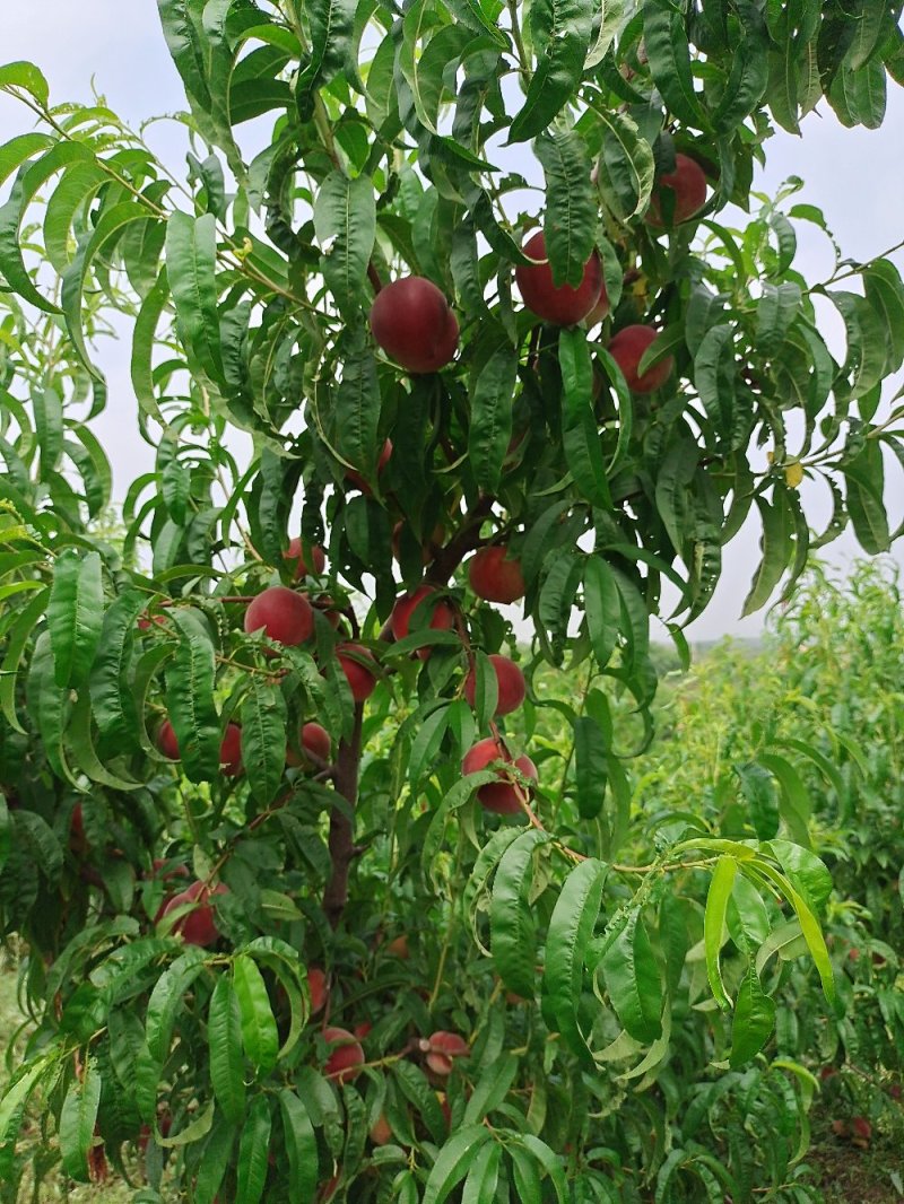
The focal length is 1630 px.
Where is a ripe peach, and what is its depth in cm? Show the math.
Location: (415, 324)
Endpoints: (391, 285), (441, 367)
Size in pixels = sqrt((441 - 391)^2 + (367 - 285)^2) = 96 px
True size ≈ 8.3 cm
Distance = focal length * true size / size in pixels = 1630 * 8.3 / 96 = 140.9 cm
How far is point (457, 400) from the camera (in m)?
1.509
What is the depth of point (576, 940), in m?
1.152
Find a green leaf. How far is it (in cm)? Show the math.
Location: (573, 949)
Endpoints: (573, 1050), (582, 862)
Size in pixels = sqrt((582 - 573)^2 + (1050 - 862)^2) = 188 px
True size ≈ 13.4 cm
Distance = focal length * true size / size in pixels = 1630 * 13.4 / 188 = 116.2 cm
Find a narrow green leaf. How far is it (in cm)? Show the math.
Location: (718, 925)
Endpoints: (720, 1006), (721, 857)
Size in pixels = sqrt((721 - 720)^2 + (1006 - 857)^2) = 149 px
True size ≈ 9.9 cm
Distance = focal length * true size / size in pixels = 1630 * 9.9 / 149 = 108.3 cm
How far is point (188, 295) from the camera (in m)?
1.236
